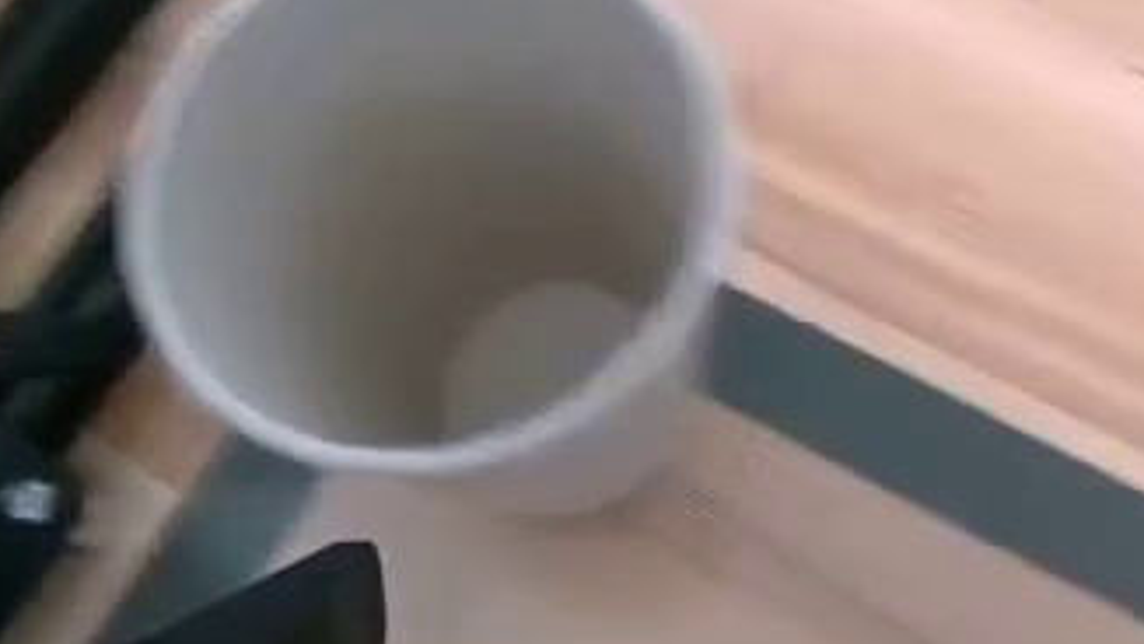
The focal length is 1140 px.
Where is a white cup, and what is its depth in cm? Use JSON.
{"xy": [481, 64], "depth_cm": 19.0}
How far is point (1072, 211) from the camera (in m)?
0.265
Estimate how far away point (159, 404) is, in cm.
26.6
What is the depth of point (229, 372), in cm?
15.6
